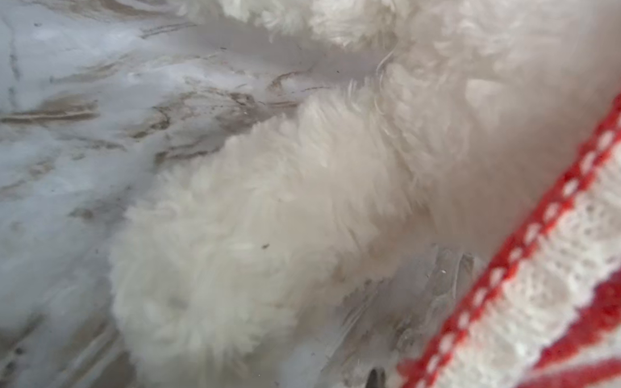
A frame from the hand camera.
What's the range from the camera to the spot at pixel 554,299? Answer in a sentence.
Measured from the camera, the spot at pixel 554,299 is 5.6 cm away.
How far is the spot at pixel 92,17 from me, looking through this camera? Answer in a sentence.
Looking through the camera, the spot at pixel 92,17 is about 19.8 cm away.
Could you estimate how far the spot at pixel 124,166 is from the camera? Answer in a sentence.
In this image, the depth of the spot at pixel 124,166 is roughly 17.2 cm.
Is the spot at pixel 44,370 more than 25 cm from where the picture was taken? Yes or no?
No
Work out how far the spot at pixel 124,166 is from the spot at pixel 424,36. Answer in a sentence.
The actual distance between the spot at pixel 124,166 and the spot at pixel 424,36 is close to 13.1 cm.
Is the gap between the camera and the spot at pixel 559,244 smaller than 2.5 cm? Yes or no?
No
